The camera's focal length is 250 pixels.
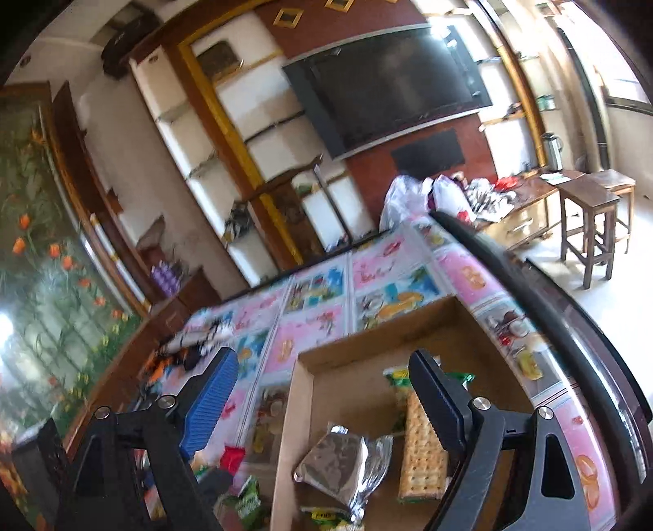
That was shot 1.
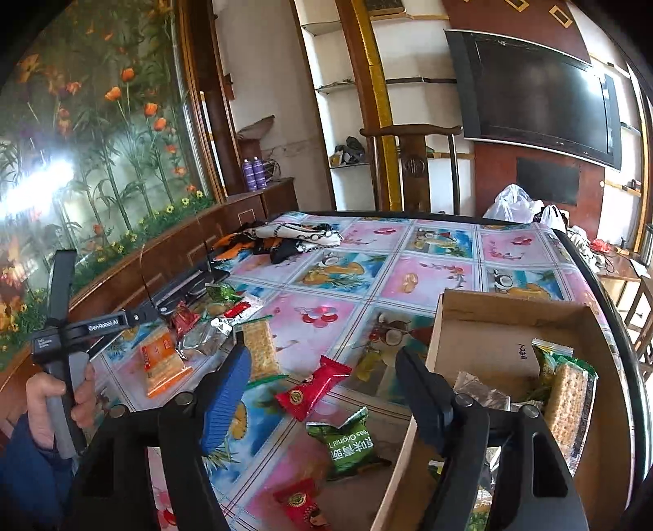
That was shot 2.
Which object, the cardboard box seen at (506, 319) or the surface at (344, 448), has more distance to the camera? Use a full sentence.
Depth comparison of the cardboard box seen at (506, 319) and the surface at (344, 448): the farther is the cardboard box seen at (506, 319).
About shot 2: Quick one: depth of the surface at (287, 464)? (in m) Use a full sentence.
Measured from the camera, the surface at (287, 464) is 0.164 m away.
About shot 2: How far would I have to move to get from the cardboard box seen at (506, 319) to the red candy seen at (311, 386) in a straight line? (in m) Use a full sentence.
Taking depth into account, the cardboard box seen at (506, 319) and the red candy seen at (311, 386) are 0.230 m apart.
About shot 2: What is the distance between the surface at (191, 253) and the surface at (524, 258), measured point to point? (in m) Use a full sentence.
A straight line from the surface at (191, 253) to the surface at (524, 258) would be 1.400 m long.
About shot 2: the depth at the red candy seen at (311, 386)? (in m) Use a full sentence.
The red candy seen at (311, 386) sits 0.213 m from the camera.
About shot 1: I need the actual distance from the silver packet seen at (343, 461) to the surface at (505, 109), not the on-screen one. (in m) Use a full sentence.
The distance from the silver packet seen at (343, 461) to the surface at (505, 109) is 2.265 m.
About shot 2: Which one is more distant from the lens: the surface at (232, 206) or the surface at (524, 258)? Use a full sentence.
Between the surface at (232, 206) and the surface at (524, 258), the greater distance from the camera belongs to the surface at (232, 206).
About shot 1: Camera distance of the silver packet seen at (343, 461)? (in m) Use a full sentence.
The silver packet seen at (343, 461) appears at a camera distance of 0.166 m.
